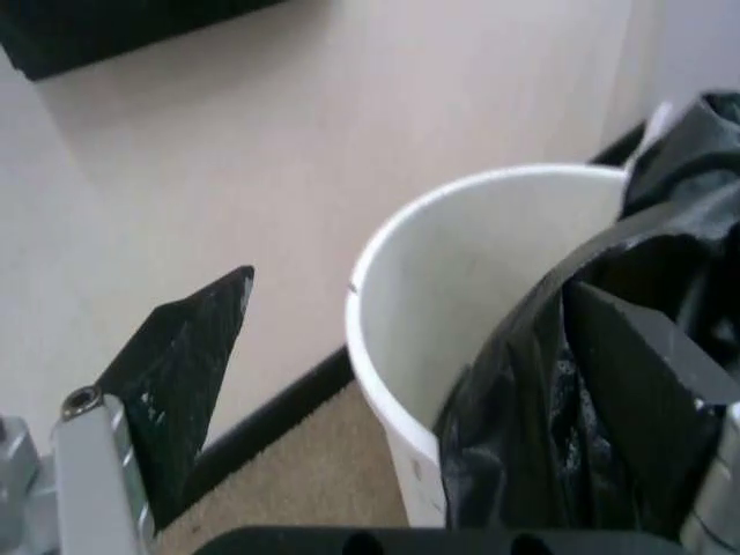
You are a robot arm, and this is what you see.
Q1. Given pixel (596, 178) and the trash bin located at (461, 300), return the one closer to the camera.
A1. Between pixel (596, 178) and the trash bin located at (461, 300), the one closer to the camera is pixel (596, 178).

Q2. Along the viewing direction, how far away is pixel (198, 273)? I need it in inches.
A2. From where the picture was taken, pixel (198, 273) is about 16.6 in away.

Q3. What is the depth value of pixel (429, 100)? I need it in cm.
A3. Looking through the camera, pixel (429, 100) is about 52.9 cm away.

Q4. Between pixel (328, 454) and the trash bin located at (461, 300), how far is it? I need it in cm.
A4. The trash bin located at (461, 300) and pixel (328, 454) are 26.4 cm apart.

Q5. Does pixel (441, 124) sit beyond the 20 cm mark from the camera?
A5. yes

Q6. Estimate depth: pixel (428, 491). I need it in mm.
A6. The z-distance from the camera to pixel (428, 491) is 201 mm.

